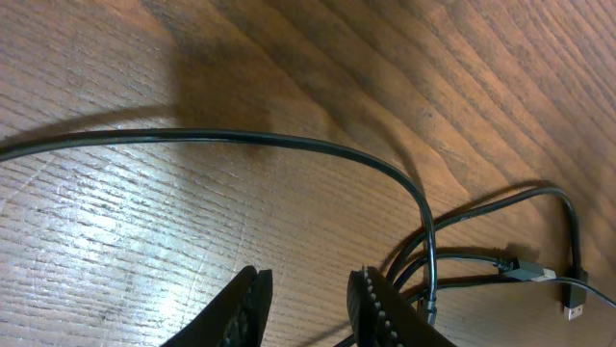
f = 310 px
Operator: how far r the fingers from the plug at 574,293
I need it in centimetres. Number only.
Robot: 23.7
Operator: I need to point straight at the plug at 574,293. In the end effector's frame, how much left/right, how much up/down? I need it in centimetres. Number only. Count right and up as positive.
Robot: [19.1, -10.4]
